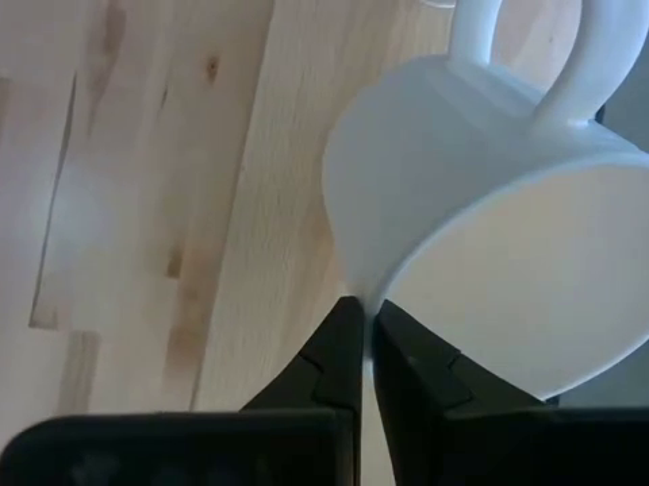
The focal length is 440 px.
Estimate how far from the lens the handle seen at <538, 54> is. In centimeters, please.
24.0 cm
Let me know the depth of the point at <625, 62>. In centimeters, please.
9.3 cm
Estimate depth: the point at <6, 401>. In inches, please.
11.1 in
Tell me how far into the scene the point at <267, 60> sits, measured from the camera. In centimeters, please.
18.7 cm
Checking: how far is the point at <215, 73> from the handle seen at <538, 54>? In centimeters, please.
21.6 cm
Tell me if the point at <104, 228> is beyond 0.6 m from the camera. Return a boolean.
false
